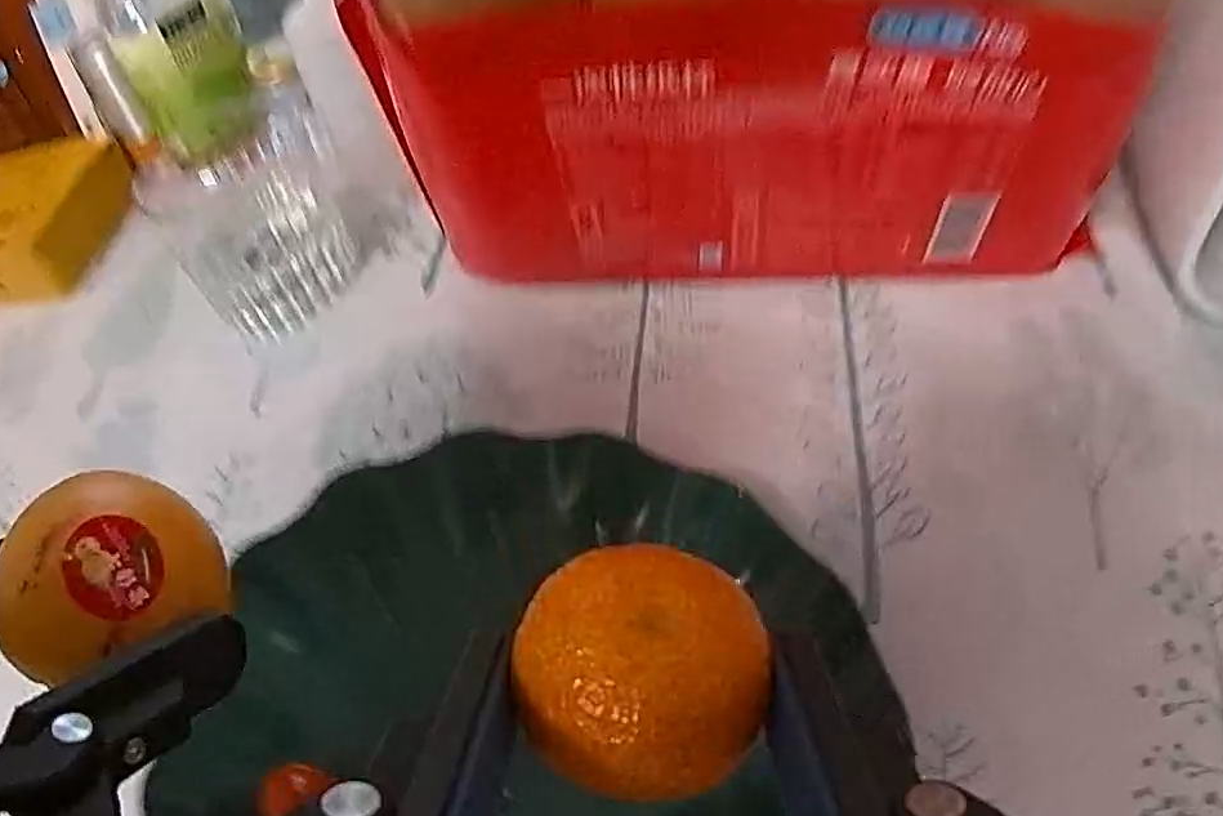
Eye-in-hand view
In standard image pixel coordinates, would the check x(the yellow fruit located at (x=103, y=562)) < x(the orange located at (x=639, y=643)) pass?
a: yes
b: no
a
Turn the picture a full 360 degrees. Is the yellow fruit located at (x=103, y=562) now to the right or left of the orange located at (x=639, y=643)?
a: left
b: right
a
